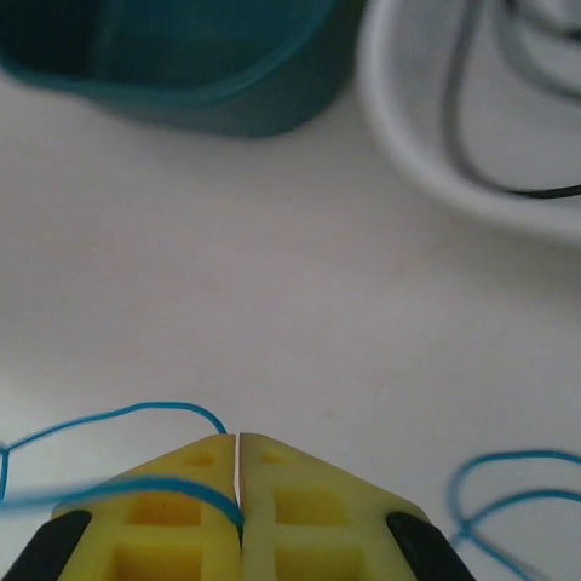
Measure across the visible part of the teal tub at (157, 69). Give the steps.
Actual span ~ 13.9 cm
Opposite edges: (1, 68), (351, 68)
Span in pixels = 351 - 1 = 350 px
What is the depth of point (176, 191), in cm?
22.9
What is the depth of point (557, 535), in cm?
15.5
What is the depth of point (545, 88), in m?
0.166
